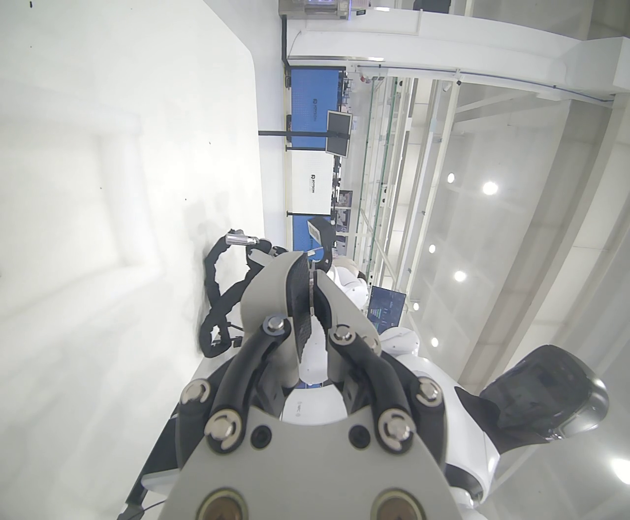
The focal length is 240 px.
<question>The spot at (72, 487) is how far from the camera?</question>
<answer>0.6 feet</answer>
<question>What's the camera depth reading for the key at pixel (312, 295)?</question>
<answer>0.4 feet</answer>
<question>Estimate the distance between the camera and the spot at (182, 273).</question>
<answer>1.2 feet</answer>
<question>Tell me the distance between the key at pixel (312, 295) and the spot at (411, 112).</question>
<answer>18.2 feet</answer>
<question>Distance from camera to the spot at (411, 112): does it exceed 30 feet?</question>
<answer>no</answer>
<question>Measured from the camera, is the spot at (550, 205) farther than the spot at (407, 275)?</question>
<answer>no</answer>
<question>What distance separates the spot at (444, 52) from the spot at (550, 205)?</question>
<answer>8.9 feet</answer>
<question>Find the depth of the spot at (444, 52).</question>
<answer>10.3 feet</answer>
